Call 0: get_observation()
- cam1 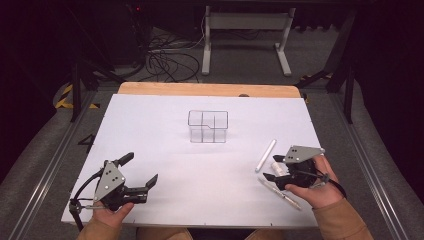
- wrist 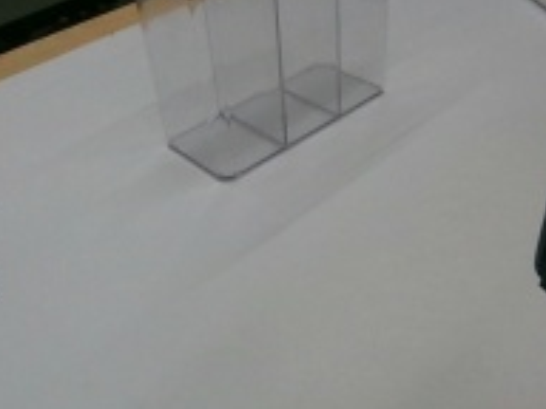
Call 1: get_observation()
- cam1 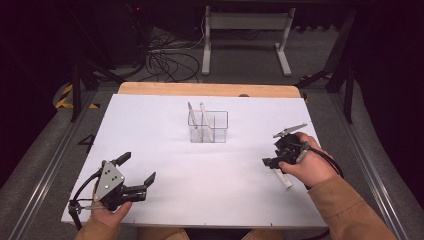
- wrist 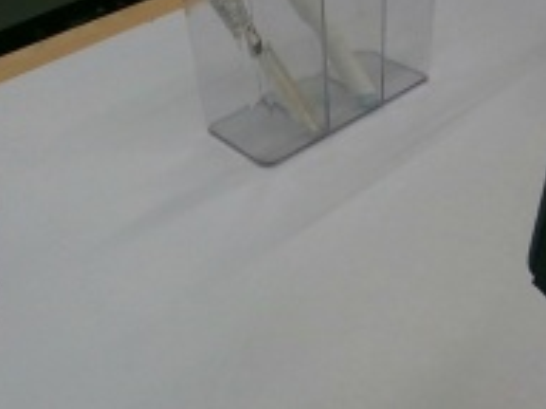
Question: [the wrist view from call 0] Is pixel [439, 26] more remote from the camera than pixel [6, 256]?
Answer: yes

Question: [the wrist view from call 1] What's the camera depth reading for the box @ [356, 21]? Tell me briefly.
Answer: 307 millimeters, roughly.

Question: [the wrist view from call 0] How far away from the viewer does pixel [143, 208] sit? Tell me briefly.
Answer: Close to 309 millimeters.

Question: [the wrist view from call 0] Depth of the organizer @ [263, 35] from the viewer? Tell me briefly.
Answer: 293 millimeters or so.

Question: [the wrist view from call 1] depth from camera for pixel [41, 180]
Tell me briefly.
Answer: Roughly 333 millimeters.

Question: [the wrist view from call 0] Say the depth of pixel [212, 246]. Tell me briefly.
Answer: Depth: 283 millimeters.

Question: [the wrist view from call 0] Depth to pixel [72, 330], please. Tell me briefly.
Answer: Maybe 247 millimeters.

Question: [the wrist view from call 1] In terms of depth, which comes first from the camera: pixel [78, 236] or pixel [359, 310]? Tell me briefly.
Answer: Looks like pixel [359, 310].

